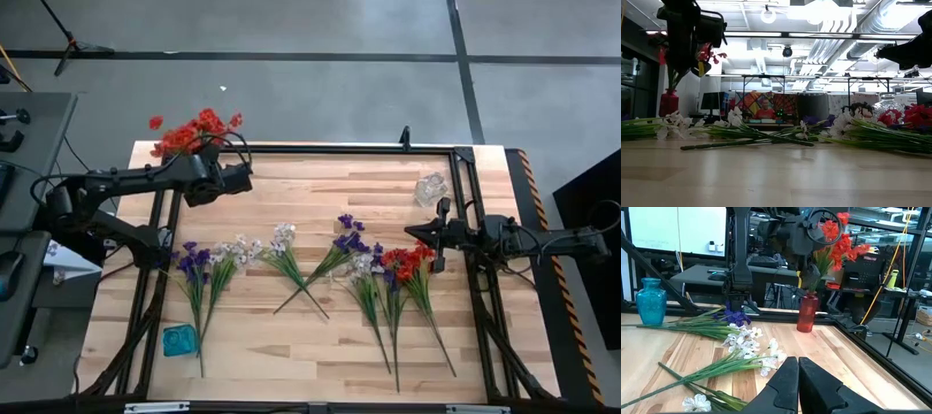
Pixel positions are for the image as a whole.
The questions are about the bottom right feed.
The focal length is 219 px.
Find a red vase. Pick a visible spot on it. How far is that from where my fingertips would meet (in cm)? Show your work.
Where the fingertips would meet: pixel (802, 366), depth ≈ 10.9 cm
Red vase: pixel (808, 312), depth ≈ 68.7 cm
Forward = object depth - fingertip depth = 68.7 - 10.9 = 57.8 cm
Right of the fingertips ≈ 7.5 cm
Down from the fingertips ≈ -7.0 cm
Straight-line distance = √(forward² + right² + down²) = √(57.8² + 7.5² + (-7.0)²) = 58.7 cm
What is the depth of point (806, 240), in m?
0.46
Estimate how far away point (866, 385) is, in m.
0.45
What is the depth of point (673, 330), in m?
0.59
